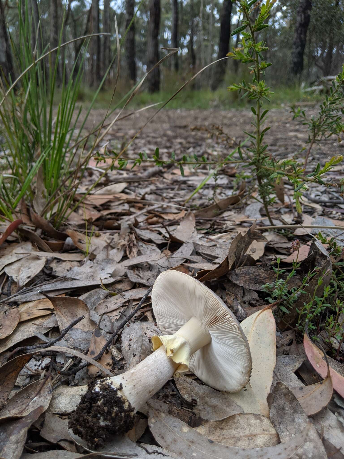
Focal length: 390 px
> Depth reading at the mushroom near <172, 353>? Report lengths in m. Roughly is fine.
0.24
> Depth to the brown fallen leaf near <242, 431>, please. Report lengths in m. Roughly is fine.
0.22
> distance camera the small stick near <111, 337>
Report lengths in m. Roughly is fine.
0.26
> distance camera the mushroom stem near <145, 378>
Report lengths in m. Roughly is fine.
0.23
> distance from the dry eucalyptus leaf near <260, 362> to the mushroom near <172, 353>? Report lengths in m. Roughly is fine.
0.05
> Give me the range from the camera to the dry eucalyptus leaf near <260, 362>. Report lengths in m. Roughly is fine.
0.24
